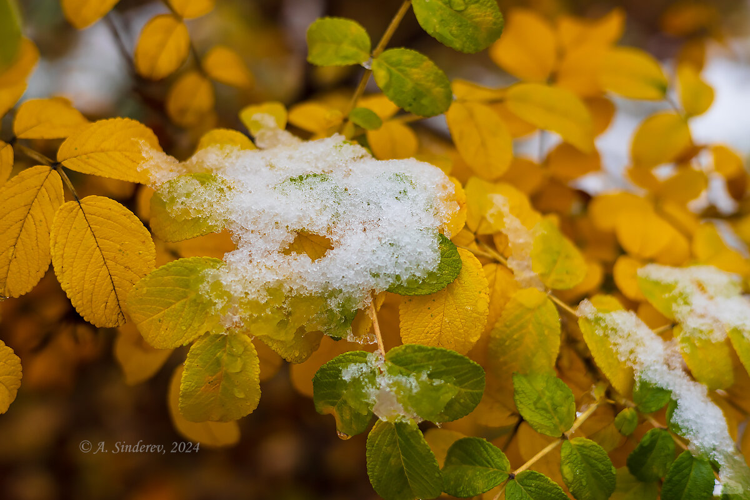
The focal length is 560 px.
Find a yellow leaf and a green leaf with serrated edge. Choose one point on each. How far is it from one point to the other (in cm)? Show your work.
Yellow leaf: pixel (100, 257), depth ≈ 15.3 cm
Green leaf with serrated edge: pixel (439, 380), depth ≈ 14.6 cm
Difference in the image plane ≈ 9.8 cm
Depth difference = 15.3 − 14.6 = 0.7 cm
Total distance = √(difference in the image plane² + depth difference²) = √(9.8² + 0.7²) = 9.8 cm
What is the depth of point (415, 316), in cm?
15.9
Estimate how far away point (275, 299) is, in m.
0.153
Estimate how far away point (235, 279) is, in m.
0.153
